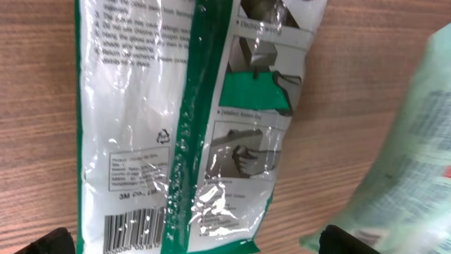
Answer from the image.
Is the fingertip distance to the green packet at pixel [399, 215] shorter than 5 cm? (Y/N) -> N
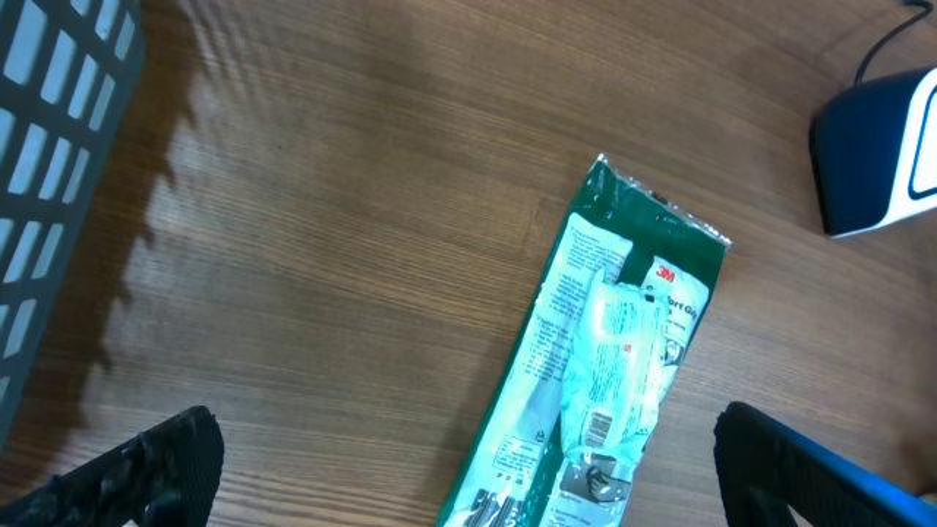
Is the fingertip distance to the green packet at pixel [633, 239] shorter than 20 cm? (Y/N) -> N
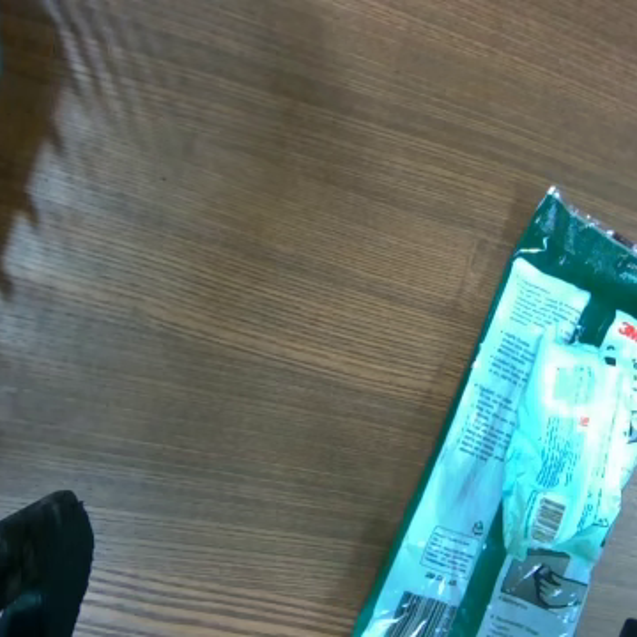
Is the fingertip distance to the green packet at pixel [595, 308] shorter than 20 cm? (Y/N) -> N
